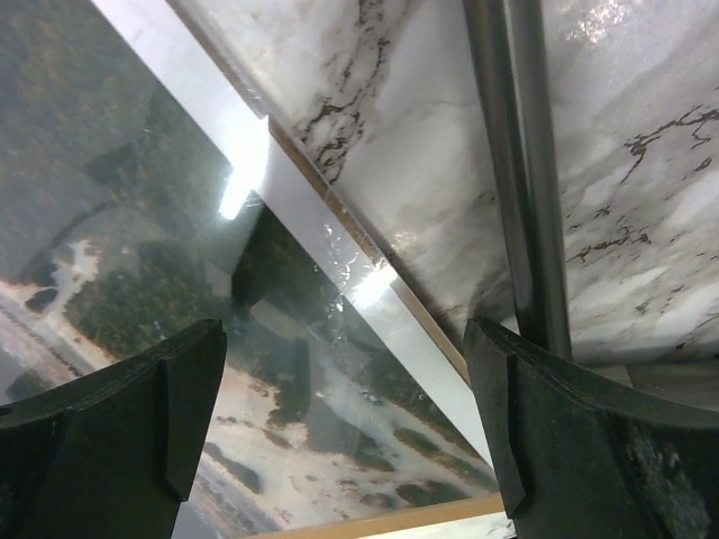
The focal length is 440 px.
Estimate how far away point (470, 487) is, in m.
0.203
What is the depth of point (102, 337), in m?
0.181
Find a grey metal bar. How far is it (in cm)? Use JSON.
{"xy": [506, 28], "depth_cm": 9.2}
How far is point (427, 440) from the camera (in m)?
0.186
